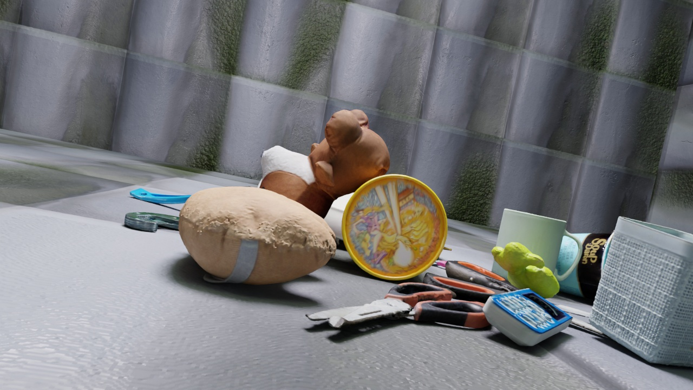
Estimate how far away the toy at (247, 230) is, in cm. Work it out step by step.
Opposite edges: (179, 236), (335, 236)
True size parallel to the image plane: about 15.0 cm
Apparent size = 335 - 179 = 156 px
Focal length: about 500 px
Distance from the camera = focal length * true size / apparent size = 500 * 15.0 / 156 = 48.1 cm
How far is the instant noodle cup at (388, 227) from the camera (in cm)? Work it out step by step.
Opposite edges: (341, 227), (447, 227)
True size parallel to the image plane: about 13.0 cm
Apparent size = 447 - 341 = 106 px
Distance from the camera = focal length * true size / apparent size = 500 * 13.0 / 106 = 61.3 cm
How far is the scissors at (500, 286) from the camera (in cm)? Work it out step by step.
Opposite edges: (422, 280), (594, 327)
True size parallel to the image plane: about 19.9 cm
Apparent size = sqrt((594 - 422)^2 + (327 - 280)^2) = 178 px
Distance from the camera = focal length * true size / apparent size = 500 * 19.9 / 178 = 55.9 cm
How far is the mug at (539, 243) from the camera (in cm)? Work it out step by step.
Opposite edges: (501, 218), (578, 261)
True size parallel to the image plane: about 12.4 cm
Apparent size = sqrt((578 - 501)^2 + (261 - 218)^2) = 88 px
Distance from the camera = focal length * true size / apparent size = 500 * 12.4 / 88 = 70.5 cm
